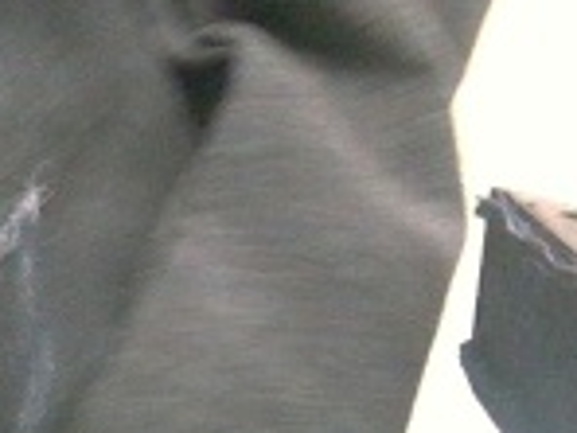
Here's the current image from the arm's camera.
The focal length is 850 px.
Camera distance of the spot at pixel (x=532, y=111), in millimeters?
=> ~172 mm
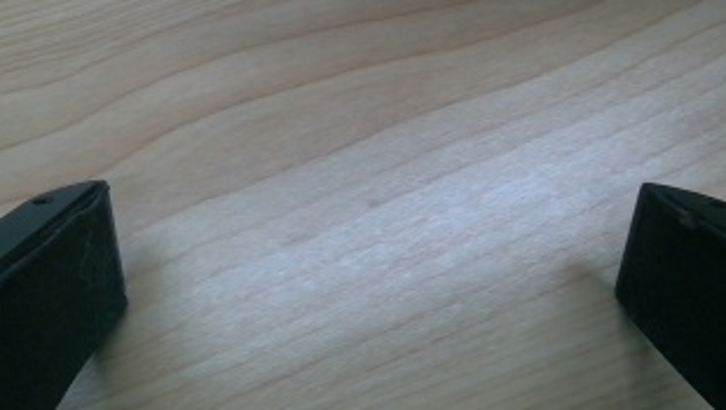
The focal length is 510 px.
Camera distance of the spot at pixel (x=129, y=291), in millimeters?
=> ~95 mm
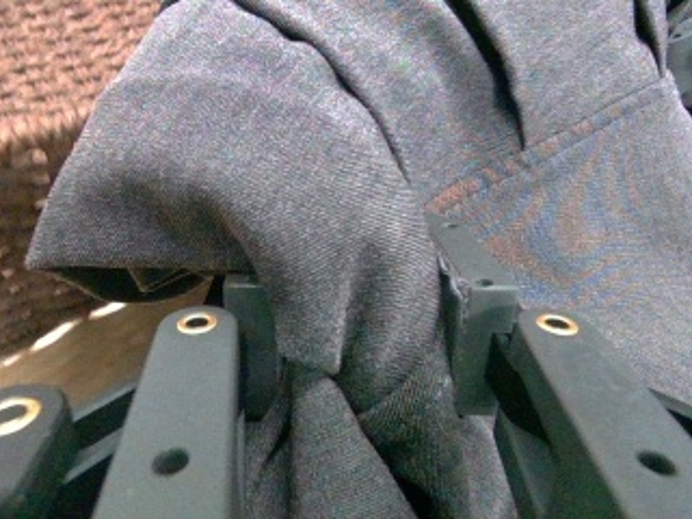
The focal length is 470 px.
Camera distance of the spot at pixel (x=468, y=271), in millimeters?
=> ~87 mm
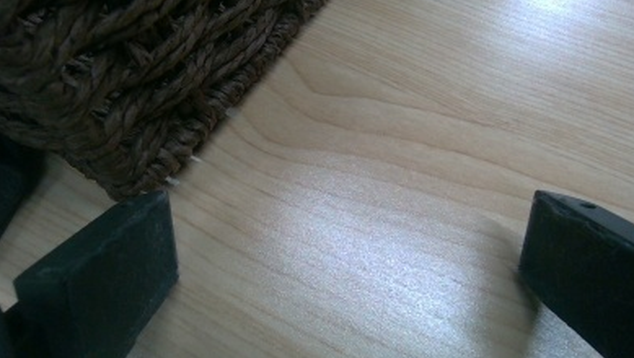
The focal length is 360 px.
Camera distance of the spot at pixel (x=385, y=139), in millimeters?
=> ~114 mm
